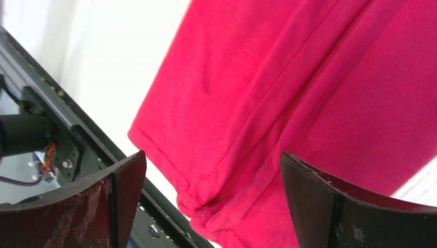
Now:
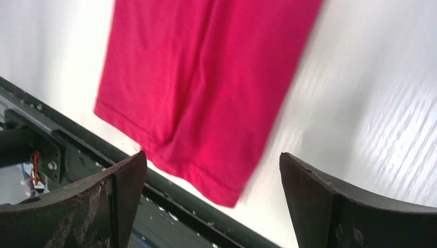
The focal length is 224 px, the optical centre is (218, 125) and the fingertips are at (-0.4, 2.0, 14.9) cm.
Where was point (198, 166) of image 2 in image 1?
[238, 237]
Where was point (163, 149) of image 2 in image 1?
[205, 212]
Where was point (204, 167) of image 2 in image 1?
[244, 240]
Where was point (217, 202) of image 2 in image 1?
out of view
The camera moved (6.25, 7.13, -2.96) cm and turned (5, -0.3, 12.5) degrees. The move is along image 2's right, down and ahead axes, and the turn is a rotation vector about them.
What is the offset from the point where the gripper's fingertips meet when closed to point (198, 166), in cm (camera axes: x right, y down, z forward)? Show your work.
In image 1: (238, 237)
Lens distortion: small
With the camera's turn undone = (238, 237) rotated by (-5, 0.3, -12.5) degrees = (267, 255)
Shift in y = 255 - 166 = 89 px
Pixels from centre = 255 - 125 = 130 px
Depth = (focal length * move down - pixels from centre * move ahead) / shift = (224 * 7.13 - 130 * (-2.96)) / 89 = (1597.12 - (-384.8)) / 89 = 1981.92 / 89 = 22.3 cm
Right of the camera = (x - centre x) * depth / focal length = (198 - 218) * 22.3 / 224 = -2.0 cm
Down from the camera = (y - centre y) * depth / focal length = (166 - 125) * 22.3 / 224 = 4.1 cm
From the fingertips = (right, down, depth) - fingertips = (-2.0, 4.1, 22.3) - (-0.4, 2.0, 14.9) = (-1.6, 2.1, 7.4) cm
Would closing now pinch that exact spot? no
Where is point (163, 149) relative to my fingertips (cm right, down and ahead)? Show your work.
In image 1: (205, 212)
Lens distortion: small
With the camera's turn undone = (205, 212) rotated by (-5, 0.3, -12.5) degrees = (228, 236)
Shift in y = 236 - 149 = 87 px
Pixels from centre = 236 - 125 = 111 px
Depth = (focal length * move down - pixels from centre * move ahead) / shift = (224 * 7.13 - 111 * (-2.96)) / 87 = (1597.12 - (-328.56)) / 87 = 1925.68 / 87 = 22.1 cm
Right of the camera = (x - centre x) * depth / focal length = (163 - 218) * 22.1 / 224 = -5.4 cm
Down from the camera = (y - centre y) * depth / focal length = (149 - 125) * 22.1 / 224 = 2.4 cm
From the fingertips = (right, down, depth) - fingertips = (-5.4, 2.4, 22.1) - (-0.4, 2.0, 14.9) = (-5.0, 0.4, 7.2) cm
Would closing now pinch that exact spot? no
